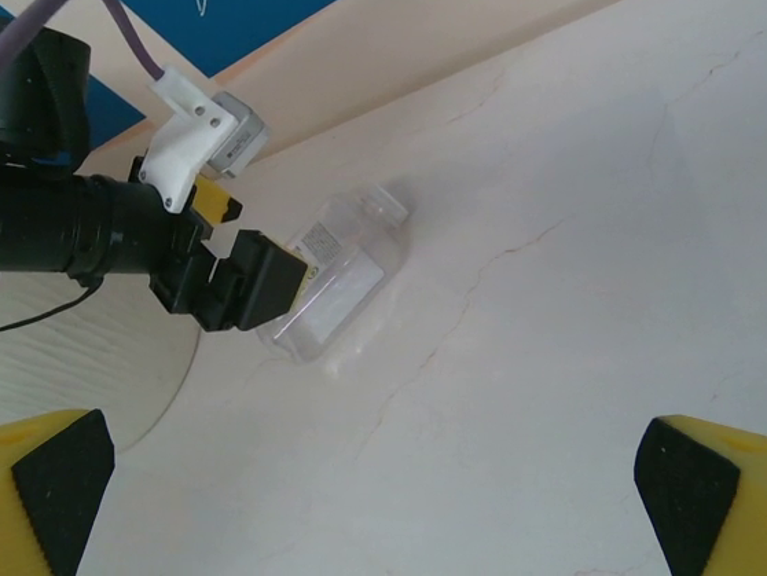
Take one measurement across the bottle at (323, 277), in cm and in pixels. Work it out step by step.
Physical size ≈ 18.5 cm
Edges: (265, 343), (395, 198)
Size in pixels = sqrt((395 - 265)^2 + (343 - 198)^2) = 195 px
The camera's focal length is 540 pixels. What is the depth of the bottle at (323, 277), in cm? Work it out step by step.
Depth = focal length * physical size / size in pixels = 540 * 18.5 / 195 = 51.2 cm
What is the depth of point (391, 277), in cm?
46.7
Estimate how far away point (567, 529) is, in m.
0.292
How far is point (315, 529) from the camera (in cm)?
38.7
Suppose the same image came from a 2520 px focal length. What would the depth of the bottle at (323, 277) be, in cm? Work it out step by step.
Depth = focal length * physical size / size in pixels = 2520 * 18.5 / 195 = 239.1 cm
